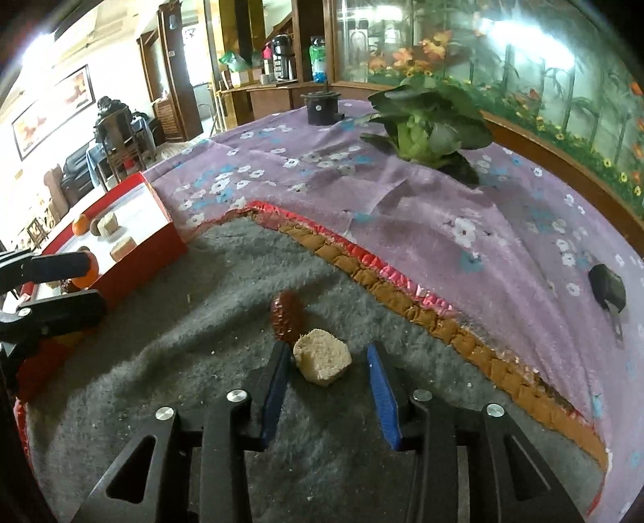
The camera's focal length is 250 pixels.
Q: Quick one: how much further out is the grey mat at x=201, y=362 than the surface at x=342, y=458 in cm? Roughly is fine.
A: 3
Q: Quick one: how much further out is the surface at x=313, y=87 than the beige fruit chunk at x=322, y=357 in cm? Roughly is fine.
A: 98
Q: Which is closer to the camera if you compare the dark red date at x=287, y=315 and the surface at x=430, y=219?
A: dark red date at x=287, y=315
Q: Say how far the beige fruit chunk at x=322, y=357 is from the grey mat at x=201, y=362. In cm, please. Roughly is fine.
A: 7
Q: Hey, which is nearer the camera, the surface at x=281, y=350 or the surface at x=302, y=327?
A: surface at x=281, y=350
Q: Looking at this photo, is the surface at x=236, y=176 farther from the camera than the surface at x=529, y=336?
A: yes
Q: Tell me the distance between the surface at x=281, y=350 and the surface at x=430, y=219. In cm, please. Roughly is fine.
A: 17
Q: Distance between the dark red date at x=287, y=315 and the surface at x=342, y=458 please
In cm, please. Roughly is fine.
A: 8
